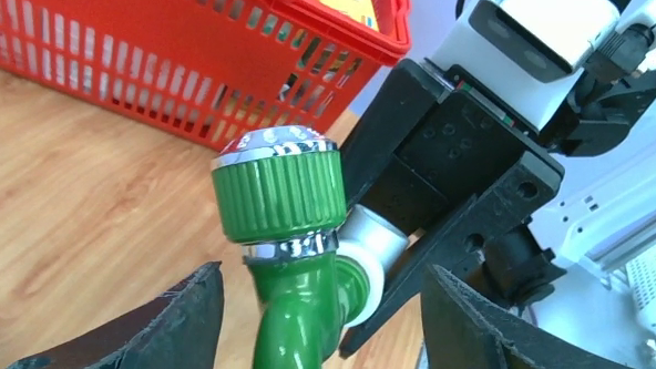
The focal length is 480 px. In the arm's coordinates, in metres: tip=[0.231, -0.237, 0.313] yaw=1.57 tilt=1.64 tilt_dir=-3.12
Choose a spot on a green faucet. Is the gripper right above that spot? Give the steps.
Green faucet: at (318, 264)
Spot straight below the gripper: (320, 272)
Offset right in the picture ≈ -0.006 m
Offset up in the picture ≈ -0.008 m
Picture right, in the arm's axes = (cos(yaw), sin(yaw)) = (cos(1.57), sin(1.57)) = (0.001, 1.000)
Picture up, in the arm's axes = (-sin(yaw), cos(yaw)) = (-1.000, 0.001)
Move = offset right * picture right + offset up * picture up = -0.006 * (0.001, 1.000) + (-0.008) * (-1.000, 0.001) = (0.008, -0.006) m
Goal = tip + move = (0.231, -0.237) + (0.008, -0.006) = (0.239, -0.243) m
Distance to move = sqrt(0.008^2 + (-0.006)^2) = 0.010 m
Lined up (within 0.02 m)? 0.010 < 0.02, so yes
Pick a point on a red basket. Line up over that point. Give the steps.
Red basket: at (211, 53)
Spot straight below the gripper: (320, 272)
Offset right in the picture ≈ -0.055 m
Offset up in the picture ≈ 0.363 m
Picture right, in the arm's axes = (cos(yaw), sin(yaw)) = (cos(1.57), sin(1.57)) = (0.001, 1.000)
Picture up, in the arm's axes = (-sin(yaw), cos(yaw)) = (-1.000, 0.001)
Move = offset right * picture right + offset up * picture up = -0.055 * (0.001, 1.000) + 0.363 * (-1.000, 0.001) = (-0.363, -0.055) m
Goal = tip + move = (0.231, -0.237) + (-0.363, -0.055) = (-0.132, -0.292) m
Distance to move = sqrt((-0.363)^2 + (-0.055)^2) = 0.367 m
Already lined up (within 0.02 m)? 0.367 >= 0.02, so no
